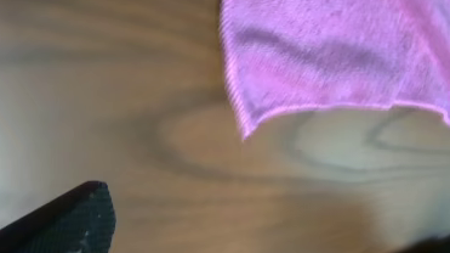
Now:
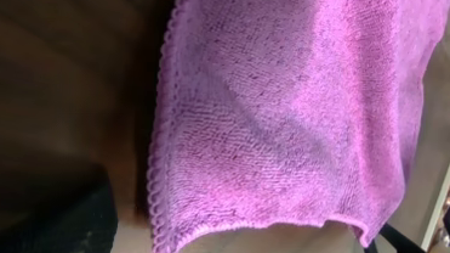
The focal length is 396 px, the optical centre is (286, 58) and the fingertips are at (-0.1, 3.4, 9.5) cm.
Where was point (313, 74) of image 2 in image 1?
[347, 8]
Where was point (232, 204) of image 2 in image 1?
[297, 95]
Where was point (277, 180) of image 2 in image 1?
[318, 79]
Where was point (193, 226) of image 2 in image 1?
[273, 107]
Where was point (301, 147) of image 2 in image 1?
[341, 58]
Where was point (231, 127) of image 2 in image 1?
[273, 54]
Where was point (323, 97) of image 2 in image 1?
[364, 21]
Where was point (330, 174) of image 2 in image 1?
[378, 72]
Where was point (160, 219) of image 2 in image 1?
[243, 105]
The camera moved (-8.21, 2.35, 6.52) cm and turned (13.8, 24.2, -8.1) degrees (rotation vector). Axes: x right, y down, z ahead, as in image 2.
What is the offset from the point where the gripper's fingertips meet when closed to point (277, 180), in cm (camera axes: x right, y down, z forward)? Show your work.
Same point in image 1: (318, 79)
Lens distortion: small
Without the rotation = (318, 79) rotated by (-13.8, -24.2, 8.1) degrees = (131, 175)
Disparity in x = 131 − 277 = -146 px
Pixels from centre = 131 − 286 = -155 px
Depth = (focal length × move right − pixels from centre × move ahead) / disparity = (396 × (-8.21) − (-155) × 6.52) / (-146) = (-3251.16 − (-1010.6)) / (-146) = -2240.56 / (-146) = 15.3 cm
Right of the camera = (x − centre x) × depth / focal length = (277 − 286) × 15.3 / 396 = -0.3 cm
Down from the camera = (y − centre y) × depth / focal length = (180 − 58) × 15.3 / 396 = 4.7 cm
Offset = (right, down, depth) − fingertips = (-0.3, 4.7, 15.3) − (-0.1, 3.4, 9.5) = (-0.2, 1.3, 5.8) cm
Would the fingertips close on that exact spot? no
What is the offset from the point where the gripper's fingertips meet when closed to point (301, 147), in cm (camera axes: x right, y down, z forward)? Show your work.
Same point in image 1: (341, 58)
Lens distortion: small
Without the rotation = (341, 58) rotated by (-13.8, -24.2, 8.1) degrees = (161, 154)
Disparity in x = 161 − 301 = -140 px
Pixels from centre = 161 − 286 = -125 px
Depth = (focal length × move right − pixels from centre × move ahead) / disparity = (396 × (-8.21) − (-125) × 6.52) / (-140) = (-3251.16 − (-815)) / (-140) = -2436.16 / (-140) = 17.4 cm
Right of the camera = (x − centre x) × depth / focal length = (301 − 286) × 17.4 / 396 = 0.7 cm
Down from the camera = (y − centre y) × depth / focal length = (147 − 58) × 17.4 / 396 = 3.9 cm
Offset = (right, down, depth) − fingertips = (0.7, 3.9, 17.4) − (-0.1, 3.4, 9.5) = (0.8, 0.5, 7.9) cm
Would the fingertips close on that exact spot? no
